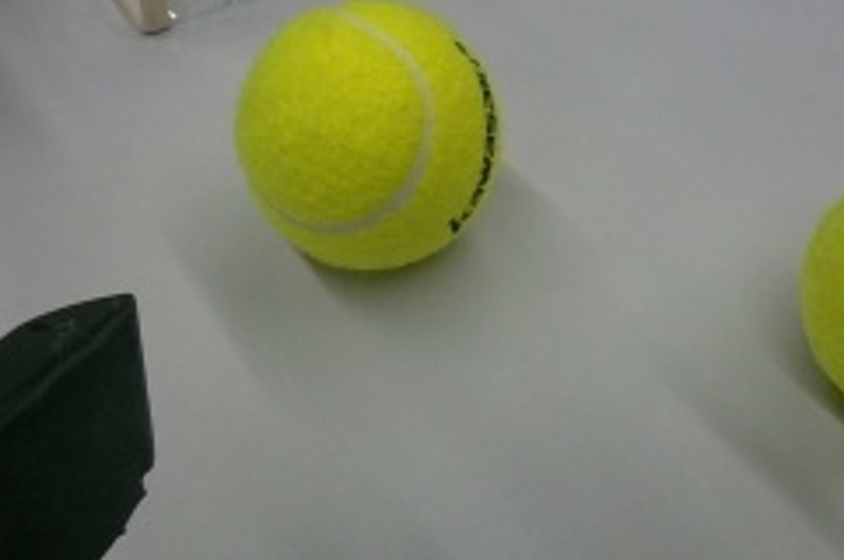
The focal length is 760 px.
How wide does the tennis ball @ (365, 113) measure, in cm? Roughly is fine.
approximately 6cm
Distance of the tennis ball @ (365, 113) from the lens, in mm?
approximately 160mm
